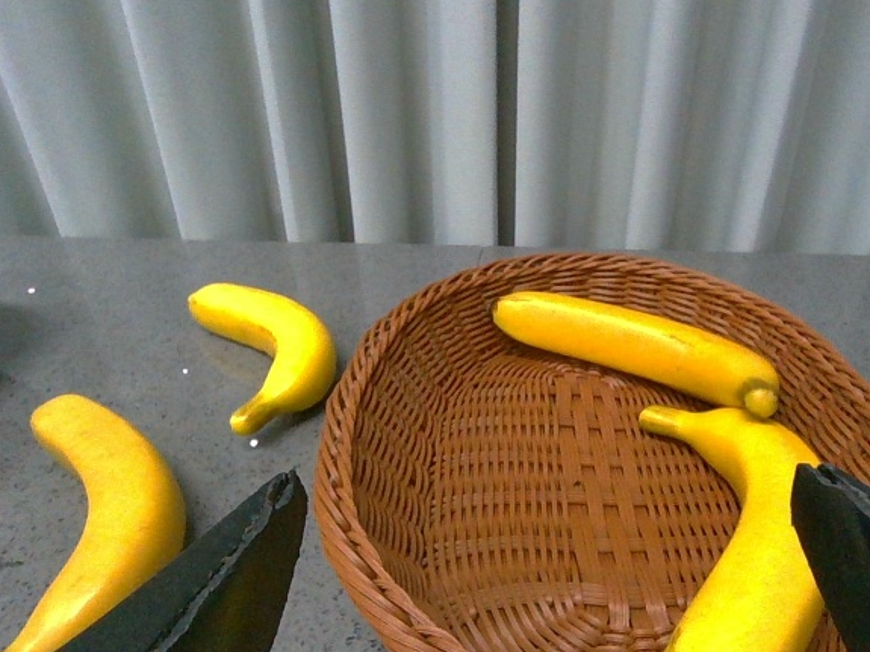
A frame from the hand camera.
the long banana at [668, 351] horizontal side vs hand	Right
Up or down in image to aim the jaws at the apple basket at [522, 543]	Down
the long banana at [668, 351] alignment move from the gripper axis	9.9 cm to the right and 10.8 cm down
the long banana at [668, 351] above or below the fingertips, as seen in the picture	Above
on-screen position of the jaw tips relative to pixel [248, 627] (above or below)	Above
